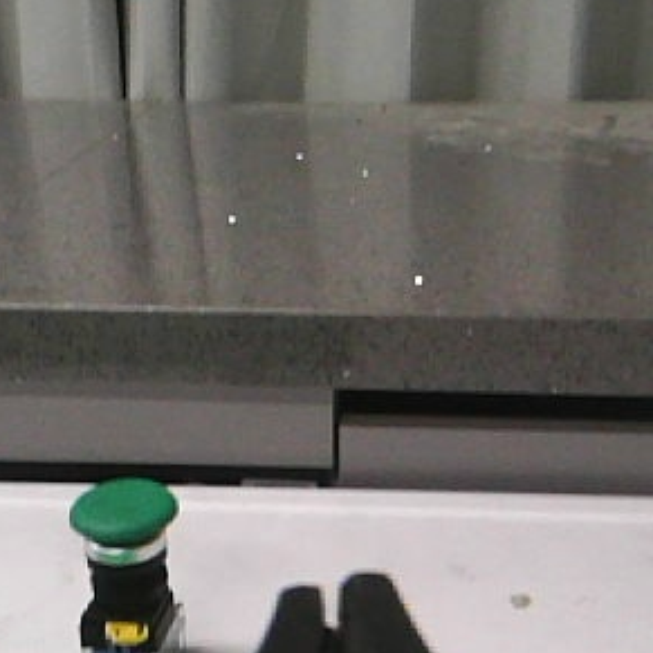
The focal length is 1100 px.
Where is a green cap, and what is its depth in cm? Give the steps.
Position in the image: (124, 512)
Edge pixels: (70, 512), (176, 512)
Apparent size = 176 - 70 = 106 px
Actual size ~ 3.7 cm
Depth = focal length * actual size / apparent size = 1100 * 3.7 / 106 = 38.4 cm
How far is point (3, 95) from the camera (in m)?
1.03
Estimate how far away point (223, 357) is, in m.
0.53
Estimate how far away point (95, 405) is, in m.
0.56
